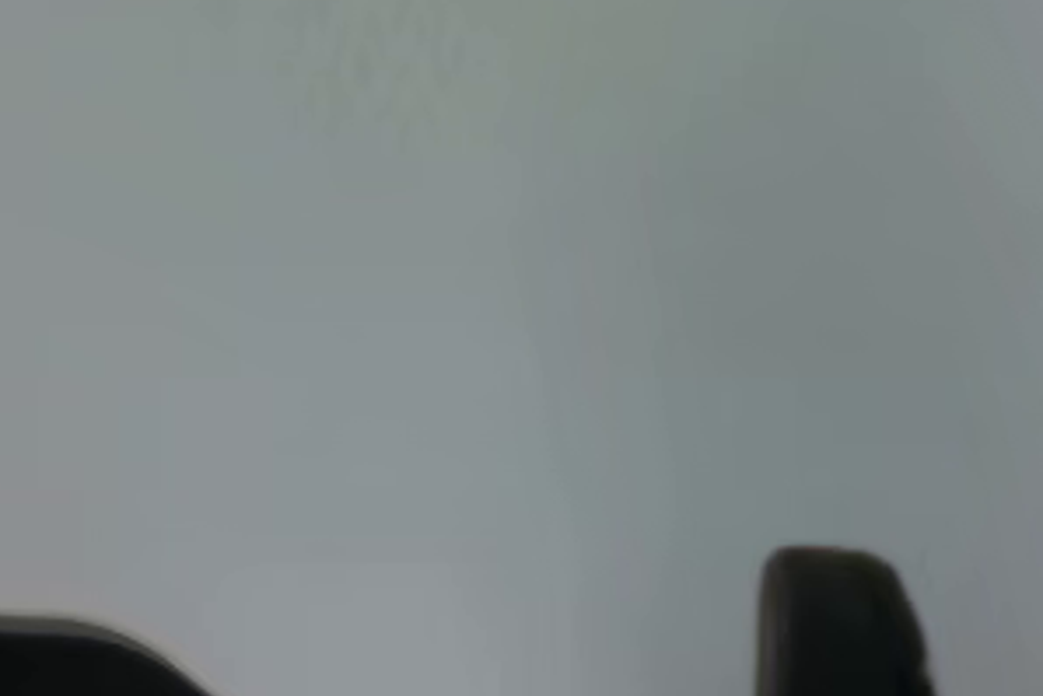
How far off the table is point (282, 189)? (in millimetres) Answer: approximately 0 mm
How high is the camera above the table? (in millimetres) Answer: approximately 457 mm
